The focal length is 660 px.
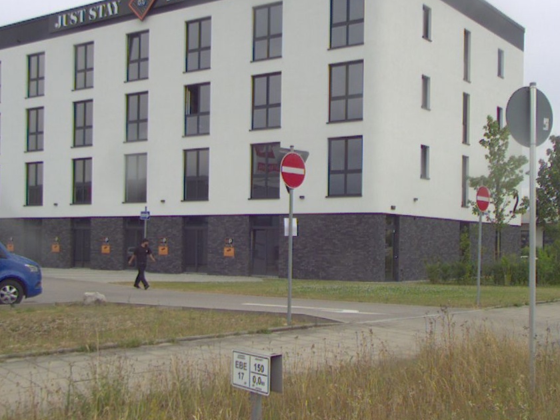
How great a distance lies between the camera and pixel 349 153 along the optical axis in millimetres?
29500

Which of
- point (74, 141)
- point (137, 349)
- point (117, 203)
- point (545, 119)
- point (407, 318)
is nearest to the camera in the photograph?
point (545, 119)

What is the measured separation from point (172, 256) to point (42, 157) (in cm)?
1143

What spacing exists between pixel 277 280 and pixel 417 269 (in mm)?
7754

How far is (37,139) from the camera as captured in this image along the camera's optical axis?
132ft

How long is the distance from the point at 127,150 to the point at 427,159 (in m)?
15.7

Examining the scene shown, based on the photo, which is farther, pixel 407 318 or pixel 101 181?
pixel 101 181

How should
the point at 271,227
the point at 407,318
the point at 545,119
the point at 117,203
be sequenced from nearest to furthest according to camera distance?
the point at 545,119
the point at 407,318
the point at 271,227
the point at 117,203

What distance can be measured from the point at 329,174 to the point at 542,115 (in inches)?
894

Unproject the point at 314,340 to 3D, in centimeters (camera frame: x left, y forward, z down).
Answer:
(-48, 925, 177)

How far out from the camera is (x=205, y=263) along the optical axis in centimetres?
3331

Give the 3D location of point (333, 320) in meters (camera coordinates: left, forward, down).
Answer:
(-0.95, 11.71, 1.88)

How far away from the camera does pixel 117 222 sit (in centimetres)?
3575

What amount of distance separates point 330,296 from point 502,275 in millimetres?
9687

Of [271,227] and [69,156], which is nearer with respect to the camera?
[271,227]

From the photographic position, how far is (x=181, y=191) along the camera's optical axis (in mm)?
33656

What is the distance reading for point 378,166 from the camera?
28.5 m

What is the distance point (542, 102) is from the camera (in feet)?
22.6

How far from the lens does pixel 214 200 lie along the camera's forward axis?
3252 cm

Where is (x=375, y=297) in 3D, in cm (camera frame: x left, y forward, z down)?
(-255, 1784, 227)

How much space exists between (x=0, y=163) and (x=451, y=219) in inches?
1075

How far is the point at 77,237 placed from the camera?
1495 inches

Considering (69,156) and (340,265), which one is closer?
(340,265)
